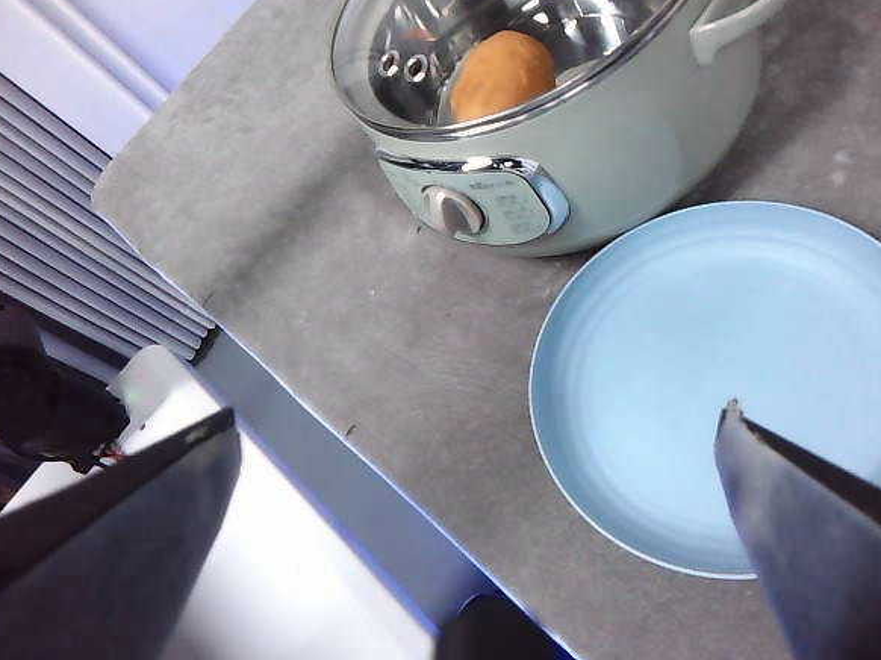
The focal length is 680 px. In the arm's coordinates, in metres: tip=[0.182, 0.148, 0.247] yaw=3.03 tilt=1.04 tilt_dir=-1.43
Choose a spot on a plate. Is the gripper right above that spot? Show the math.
Plate: pixel (769, 305)
Spot straight below the gripper: (680, 633)
Offset right in the picture ≈ 0.076 m
Offset up in the picture ≈ 0.152 m
Picture right, in the arm's axes = (cos(yaw), sin(yaw)) = (cos(3.03), sin(3.03)) = (-0.994, 0.111)
Picture up, in the arm's axes = (-sin(yaw), cos(yaw)) = (-0.111, -0.994)
Move = offset right × picture right + offset up × picture up = 0.076 × (-0.994, 0.111) + 0.152 × (-0.111, -0.994) = (-0.092, -0.143) m
New position = tip + move = (0.182, 0.148) + (-0.092, -0.143) = (0.090, 0.005) m
Distance to move = √((-0.092)² + (-0.143)²) = 0.170 m
Lined up (within 0.02 m)? 0.170 ≥ 0.02, so no
